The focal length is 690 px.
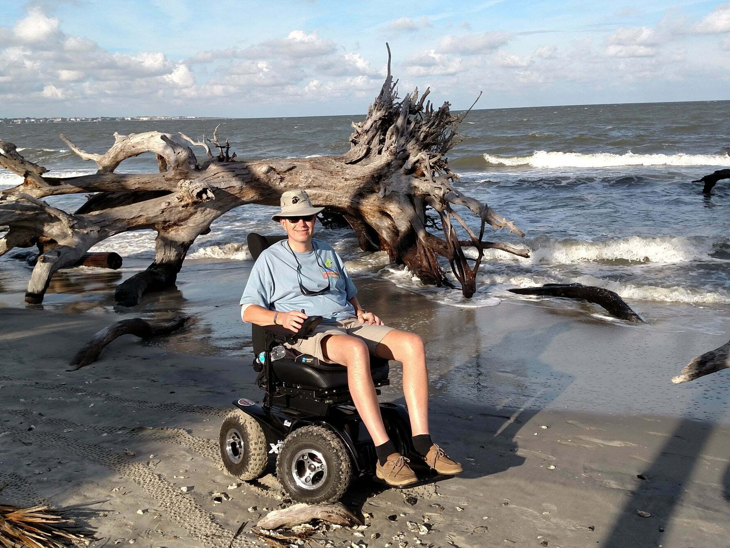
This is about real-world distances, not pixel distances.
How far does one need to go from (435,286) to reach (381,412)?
647 cm

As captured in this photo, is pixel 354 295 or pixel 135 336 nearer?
pixel 354 295

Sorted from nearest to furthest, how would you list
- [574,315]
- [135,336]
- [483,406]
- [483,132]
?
[483,406]
[135,336]
[574,315]
[483,132]

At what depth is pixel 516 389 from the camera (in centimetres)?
546

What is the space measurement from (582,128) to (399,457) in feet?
158

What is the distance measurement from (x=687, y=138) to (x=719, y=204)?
22.2 m

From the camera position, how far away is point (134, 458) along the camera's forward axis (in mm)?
3786

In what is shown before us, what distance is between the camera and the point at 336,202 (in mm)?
10055

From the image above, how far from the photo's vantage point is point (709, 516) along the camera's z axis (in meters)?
3.45

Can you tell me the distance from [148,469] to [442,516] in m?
1.58

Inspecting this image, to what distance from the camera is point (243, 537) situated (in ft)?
10.1

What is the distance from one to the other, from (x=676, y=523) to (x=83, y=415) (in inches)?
138

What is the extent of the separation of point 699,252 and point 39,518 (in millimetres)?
11136

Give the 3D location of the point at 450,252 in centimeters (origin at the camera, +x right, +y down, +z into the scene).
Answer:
(115, -29, 938)

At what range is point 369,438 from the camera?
4.08 metres

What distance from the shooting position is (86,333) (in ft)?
21.8

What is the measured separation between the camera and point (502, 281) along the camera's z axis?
10.2 metres

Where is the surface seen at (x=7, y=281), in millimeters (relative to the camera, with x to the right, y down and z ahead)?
(-5376, 115, 10007)

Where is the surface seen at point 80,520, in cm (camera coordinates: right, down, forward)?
(-130, 113, 307)

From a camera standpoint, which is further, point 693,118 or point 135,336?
point 693,118

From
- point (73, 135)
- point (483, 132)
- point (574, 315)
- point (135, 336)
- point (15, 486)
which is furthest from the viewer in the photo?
point (73, 135)

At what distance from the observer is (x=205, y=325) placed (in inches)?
292

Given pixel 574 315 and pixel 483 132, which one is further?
pixel 483 132
